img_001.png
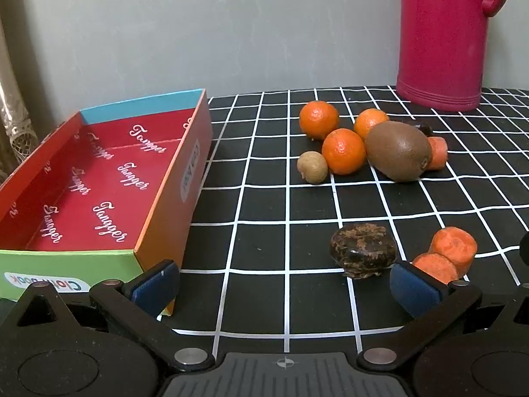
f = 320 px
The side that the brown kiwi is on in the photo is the right.
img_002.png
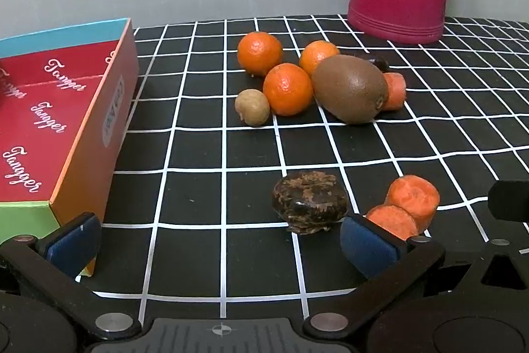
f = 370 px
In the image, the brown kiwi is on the right.
